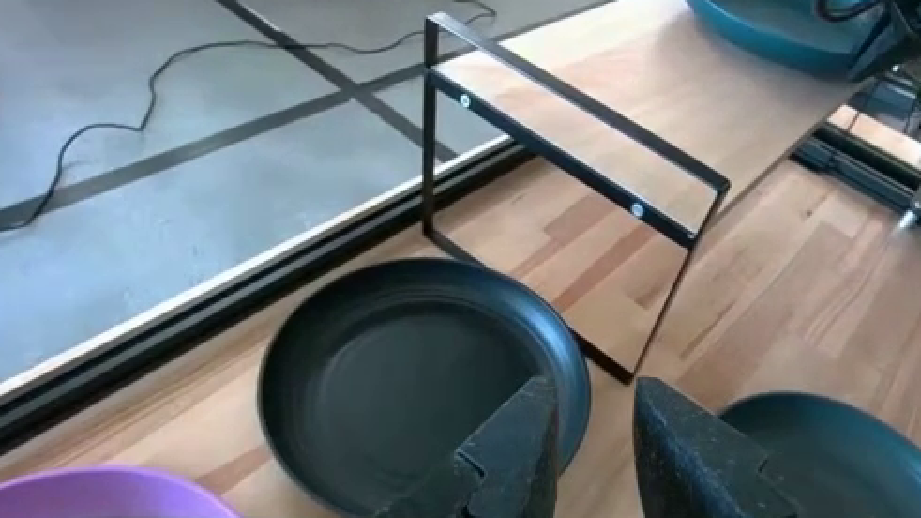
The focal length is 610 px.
* **approach-axis distance from the fingertips to the purple plate at (x=42, y=502):** 5 inches
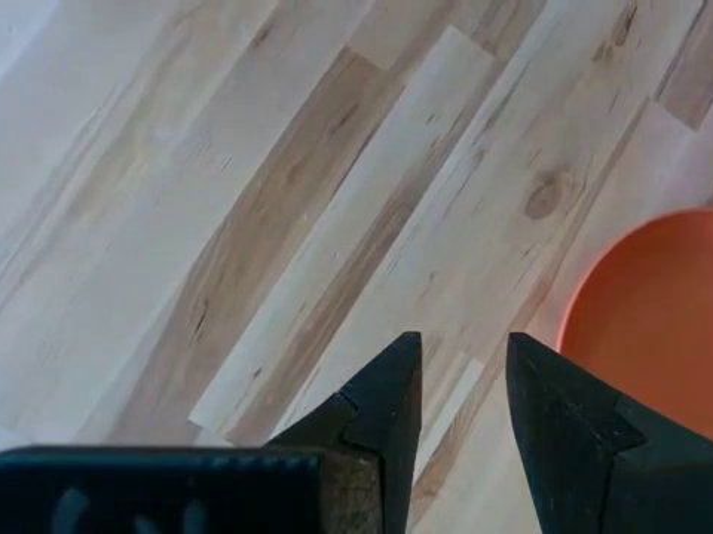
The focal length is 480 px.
* **approach-axis distance from the fingertips to the orange plate at (x=701, y=327):** 7 inches
